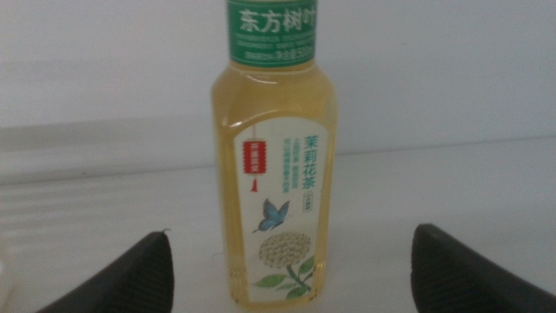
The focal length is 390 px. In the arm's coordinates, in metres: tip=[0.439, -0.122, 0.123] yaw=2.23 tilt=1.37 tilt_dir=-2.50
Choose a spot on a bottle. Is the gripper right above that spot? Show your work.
Bottle: pixel (273, 89)
Spot straight below the gripper: below the picture
Error right in the picture ≈ -0.006 m
Error up in the picture ≈ 0.076 m
Picture right, in the arm's axes = (cos(yaw), sin(yaw)) = (cos(2.23), sin(2.23)) = (-0.612, 0.790)
Picture up, in the arm's axes = (-sin(yaw), cos(yaw)) = (-0.790, -0.612)
Move = error right × picture right + error up × picture up = -0.006 × (-0.612, 0.790) + 0.076 × (-0.790, -0.612) = (-0.056, -0.051) m
New position = tip + move = (0.439, -0.122) + (-0.056, -0.051) = (0.383, -0.173) m
Distance to move = √((-0.056)² + (-0.051)²) = 0.076 m
Lined up (within 0.02 m)? 0.076 ≥ 0.02, so no
